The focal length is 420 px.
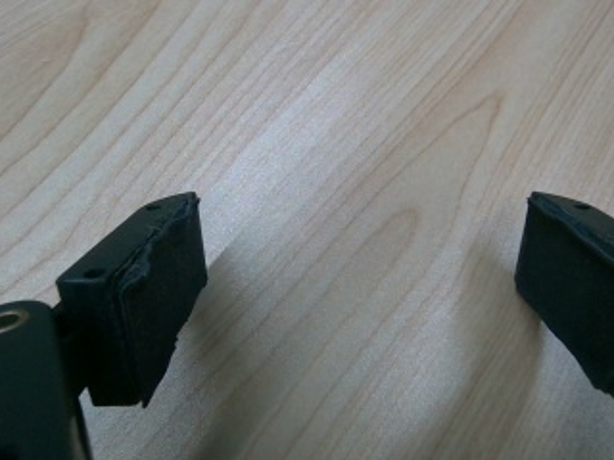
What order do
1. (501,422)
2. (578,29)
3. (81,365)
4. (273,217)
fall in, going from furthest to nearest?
(578,29), (273,217), (501,422), (81,365)

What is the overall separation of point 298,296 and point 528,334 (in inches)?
2.19

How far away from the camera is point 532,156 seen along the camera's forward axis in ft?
0.377

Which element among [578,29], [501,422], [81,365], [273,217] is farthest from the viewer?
[578,29]

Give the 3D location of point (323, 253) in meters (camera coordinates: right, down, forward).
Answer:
(0.004, 0.006, 0.106)

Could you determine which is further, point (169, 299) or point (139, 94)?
point (139, 94)

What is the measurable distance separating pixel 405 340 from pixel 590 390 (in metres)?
0.042

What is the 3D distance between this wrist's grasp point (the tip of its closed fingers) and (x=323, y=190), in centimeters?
1.8

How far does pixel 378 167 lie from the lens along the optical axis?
0.115 meters

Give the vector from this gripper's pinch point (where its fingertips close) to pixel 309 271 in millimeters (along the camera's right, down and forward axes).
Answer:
(-16, 8, -6)

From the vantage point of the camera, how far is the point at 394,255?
0.105 m

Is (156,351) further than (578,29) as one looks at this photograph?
No

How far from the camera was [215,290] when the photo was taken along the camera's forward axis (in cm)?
10.3

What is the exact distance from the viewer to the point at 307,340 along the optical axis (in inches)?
3.83

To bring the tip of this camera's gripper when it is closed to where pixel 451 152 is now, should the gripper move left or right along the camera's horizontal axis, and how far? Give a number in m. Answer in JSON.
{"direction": "right", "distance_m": 0.024}

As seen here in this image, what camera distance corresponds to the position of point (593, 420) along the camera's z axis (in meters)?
0.087

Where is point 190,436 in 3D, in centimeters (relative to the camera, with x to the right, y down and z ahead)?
(-2.5, 4.4, 9.0)

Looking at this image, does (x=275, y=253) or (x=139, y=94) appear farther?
(x=139, y=94)

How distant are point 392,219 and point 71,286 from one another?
74mm

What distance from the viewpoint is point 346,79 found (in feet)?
0.423

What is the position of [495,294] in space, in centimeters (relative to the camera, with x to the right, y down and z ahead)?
(4.7, 1.6, 9.9)

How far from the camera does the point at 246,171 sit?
11.7cm

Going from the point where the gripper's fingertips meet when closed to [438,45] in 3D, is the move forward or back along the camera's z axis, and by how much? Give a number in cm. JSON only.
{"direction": "forward", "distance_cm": 2.3}

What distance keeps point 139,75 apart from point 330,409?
113 millimetres

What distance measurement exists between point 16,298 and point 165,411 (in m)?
0.048

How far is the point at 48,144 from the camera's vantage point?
0.124 meters

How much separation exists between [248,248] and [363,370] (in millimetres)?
41
